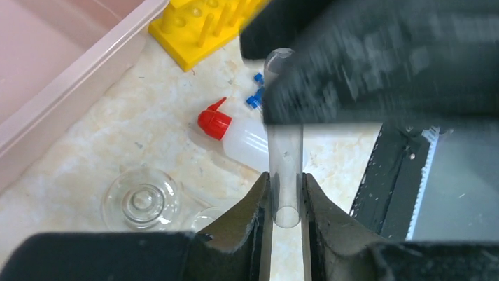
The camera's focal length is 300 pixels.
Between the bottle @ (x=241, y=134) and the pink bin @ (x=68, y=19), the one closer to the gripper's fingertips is the bottle.
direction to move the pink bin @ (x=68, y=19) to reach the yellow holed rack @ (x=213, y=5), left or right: right
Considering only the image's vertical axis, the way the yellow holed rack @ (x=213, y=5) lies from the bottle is up.
